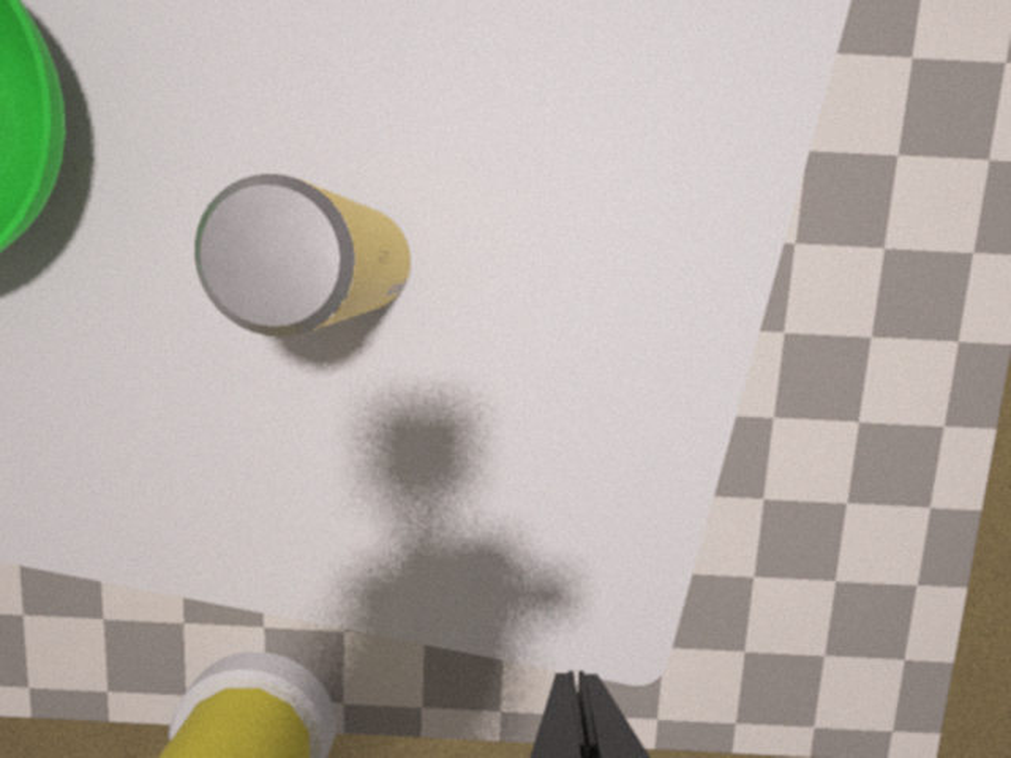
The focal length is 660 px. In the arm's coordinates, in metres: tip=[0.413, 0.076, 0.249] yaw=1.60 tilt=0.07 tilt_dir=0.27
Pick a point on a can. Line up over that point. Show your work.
Can: at (296, 256)
Spot straight below the gripper: (530, 400)
Offset right in the picture ≈ -0.081 m
Offset up in the picture ≈ 0.074 m
Picture right, in the arm's axes = (cos(yaw), sin(yaw)) = (cos(1.60), sin(1.60)) = (-0.029, 1.000)
Picture up, in the arm's axes = (-sin(yaw), cos(yaw)) = (-1.000, -0.029)
Move = offset right × picture right + offset up × picture up = -0.081 × (-0.029, 1.000) + 0.074 × (-1.000, -0.029) = (-0.072, -0.083) m
New position = tip + move = (0.413, 0.076) + (-0.072, -0.083) = (0.341, -0.007) m
Length of the move = √((-0.072)² + (-0.083)²) = 0.110 m
Lined up already (within 0.02 m)? 0.110 ≥ 0.02, so no
